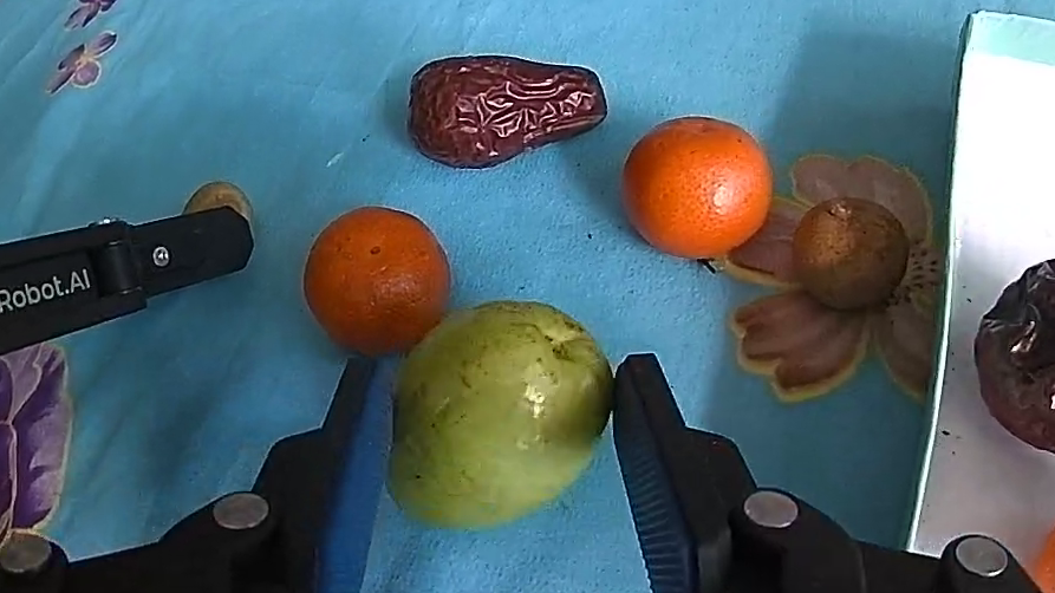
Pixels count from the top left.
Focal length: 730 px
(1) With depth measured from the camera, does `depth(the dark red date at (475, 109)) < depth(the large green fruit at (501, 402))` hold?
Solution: no
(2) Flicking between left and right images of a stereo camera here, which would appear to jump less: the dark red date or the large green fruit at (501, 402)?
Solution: the dark red date
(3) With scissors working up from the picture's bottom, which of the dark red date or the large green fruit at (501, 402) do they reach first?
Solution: the large green fruit
